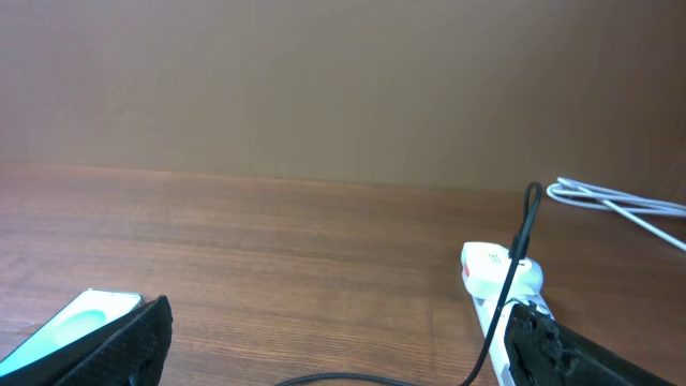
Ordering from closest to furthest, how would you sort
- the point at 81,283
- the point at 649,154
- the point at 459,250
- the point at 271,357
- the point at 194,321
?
the point at 271,357
the point at 194,321
the point at 81,283
the point at 459,250
the point at 649,154

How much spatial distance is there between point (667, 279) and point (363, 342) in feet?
1.264

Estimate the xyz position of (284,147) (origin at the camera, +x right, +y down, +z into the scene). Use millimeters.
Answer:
(-99, -81, 626)

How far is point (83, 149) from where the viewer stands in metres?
0.669

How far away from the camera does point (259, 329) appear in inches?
12.92

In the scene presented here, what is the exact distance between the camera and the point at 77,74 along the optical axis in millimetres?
606

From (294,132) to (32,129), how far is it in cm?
51.2

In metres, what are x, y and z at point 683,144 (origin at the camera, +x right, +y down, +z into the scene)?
(0.556, -0.078, 0.557)

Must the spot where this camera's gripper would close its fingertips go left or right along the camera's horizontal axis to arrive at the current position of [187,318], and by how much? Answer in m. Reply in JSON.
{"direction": "left", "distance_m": 0.148}

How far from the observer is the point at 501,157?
59.7cm

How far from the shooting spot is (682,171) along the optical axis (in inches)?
22.66

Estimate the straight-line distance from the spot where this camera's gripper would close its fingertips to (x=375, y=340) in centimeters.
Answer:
25.0

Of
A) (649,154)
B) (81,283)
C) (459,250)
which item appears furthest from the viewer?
(649,154)

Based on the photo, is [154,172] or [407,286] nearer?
[407,286]

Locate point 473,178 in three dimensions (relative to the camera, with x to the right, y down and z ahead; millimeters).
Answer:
(238, -25, 618)

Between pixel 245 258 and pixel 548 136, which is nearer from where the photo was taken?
pixel 245 258

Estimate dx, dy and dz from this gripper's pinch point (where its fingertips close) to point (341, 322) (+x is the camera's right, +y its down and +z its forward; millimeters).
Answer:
(2, 92, 245)

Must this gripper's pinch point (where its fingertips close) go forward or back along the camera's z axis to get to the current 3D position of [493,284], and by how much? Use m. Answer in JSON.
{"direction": "forward", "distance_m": 0.231}

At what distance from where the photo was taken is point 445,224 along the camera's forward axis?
1.698ft

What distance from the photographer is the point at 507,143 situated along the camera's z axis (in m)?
0.586

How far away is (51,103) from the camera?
2.079ft

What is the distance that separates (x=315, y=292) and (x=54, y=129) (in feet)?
2.071

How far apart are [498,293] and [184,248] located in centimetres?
36.7

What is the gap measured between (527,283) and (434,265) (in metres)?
0.117

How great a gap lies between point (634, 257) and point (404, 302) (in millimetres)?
331

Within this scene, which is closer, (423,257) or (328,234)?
(423,257)

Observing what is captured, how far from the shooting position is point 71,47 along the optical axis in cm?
58.7
